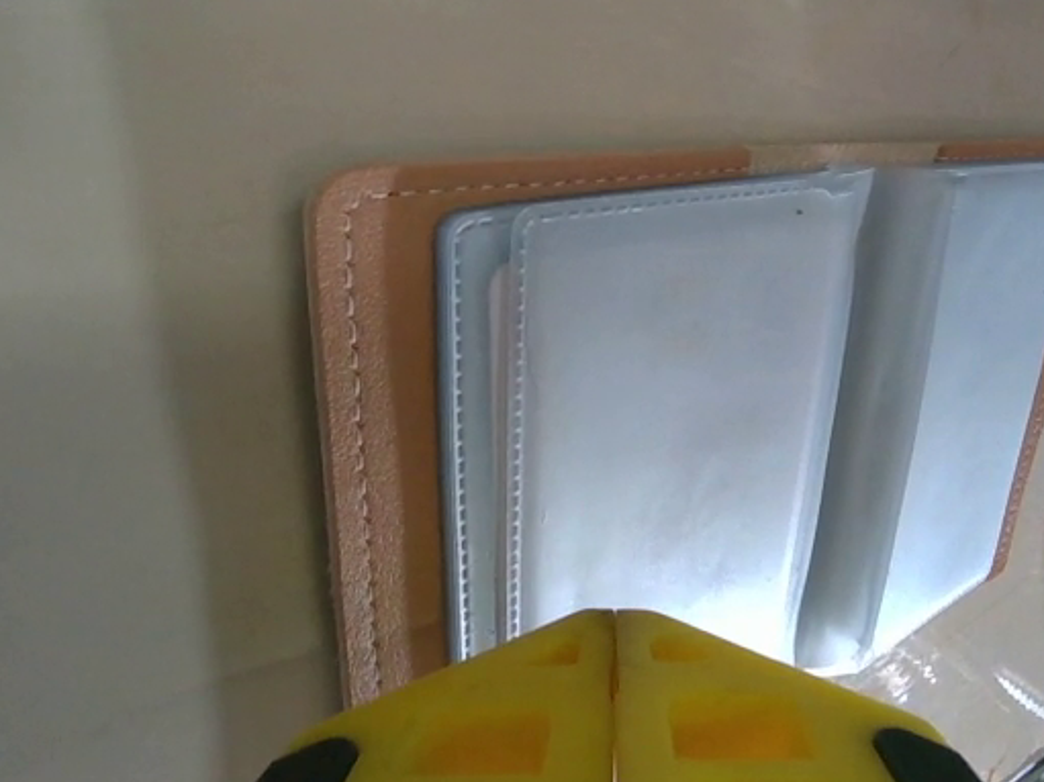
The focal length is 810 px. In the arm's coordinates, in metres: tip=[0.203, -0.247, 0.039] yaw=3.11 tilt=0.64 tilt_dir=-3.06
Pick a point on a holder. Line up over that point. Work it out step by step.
Holder: pixel (662, 415)
Spot straight below the gripper: (560, 599)
Gap right in the picture ≈ 0.016 m
Gap up in the picture ≈ 0.022 m
Picture right, in the arm's axes = (cos(yaw), sin(yaw)) = (cos(3.11), sin(3.11)) = (-1.000, 0.032)
Picture up, in the arm's axes = (-sin(yaw), cos(yaw)) = (-0.032, -1.000)
Move = gap right · picture right + gap up · picture up = 0.016 · (-1.000, 0.032) + 0.022 · (-0.032, -1.000) = (-0.017, -0.021) m
Target = tip + move = (0.203, -0.247) + (-0.017, -0.021) = (0.186, -0.268) m
Distance to move = √((-0.017)² + (-0.021)²) = 0.027 m
Already lined up (within 0.02 m)? 0.027 ≥ 0.02, so no
